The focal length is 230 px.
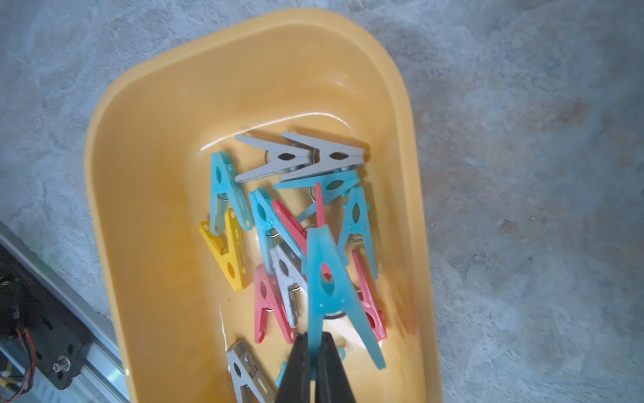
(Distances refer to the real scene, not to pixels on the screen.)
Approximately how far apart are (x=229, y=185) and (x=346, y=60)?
10.4 centimetres

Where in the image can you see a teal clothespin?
(327, 286)

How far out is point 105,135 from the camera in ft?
0.391

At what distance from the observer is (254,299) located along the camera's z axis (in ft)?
0.574

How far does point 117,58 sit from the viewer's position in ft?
0.624

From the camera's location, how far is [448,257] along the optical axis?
14.2cm

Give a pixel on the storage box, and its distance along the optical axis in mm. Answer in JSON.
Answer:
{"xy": [104, 146], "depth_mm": 121}

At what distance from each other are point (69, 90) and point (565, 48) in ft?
1.201

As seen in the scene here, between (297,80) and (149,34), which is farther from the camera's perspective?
(149,34)

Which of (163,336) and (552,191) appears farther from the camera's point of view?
(163,336)

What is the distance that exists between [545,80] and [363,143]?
10.0 centimetres

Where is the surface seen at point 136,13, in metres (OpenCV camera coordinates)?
(-0.142, -0.150, 0.182)

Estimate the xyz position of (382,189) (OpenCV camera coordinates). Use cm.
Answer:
(4.2, -1.3, 13.7)

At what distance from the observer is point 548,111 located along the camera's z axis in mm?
123

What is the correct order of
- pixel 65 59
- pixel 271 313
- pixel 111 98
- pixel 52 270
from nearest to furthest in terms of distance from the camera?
pixel 111 98
pixel 271 313
pixel 65 59
pixel 52 270

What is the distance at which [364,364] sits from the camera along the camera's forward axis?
0.523 feet

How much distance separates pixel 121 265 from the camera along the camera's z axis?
0.422 ft

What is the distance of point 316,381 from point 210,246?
12.3 cm

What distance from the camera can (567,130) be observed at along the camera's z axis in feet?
0.400
